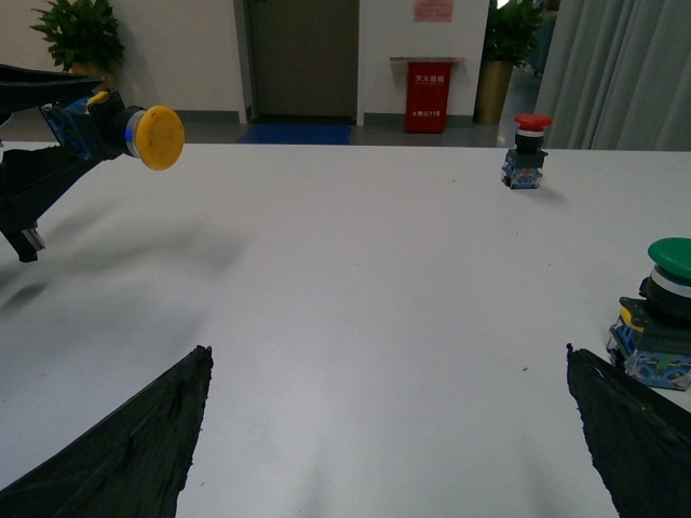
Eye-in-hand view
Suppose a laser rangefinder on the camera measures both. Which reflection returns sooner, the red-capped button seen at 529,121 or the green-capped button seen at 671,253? the green-capped button
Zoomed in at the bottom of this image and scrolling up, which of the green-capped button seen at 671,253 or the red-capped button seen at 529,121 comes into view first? the green-capped button
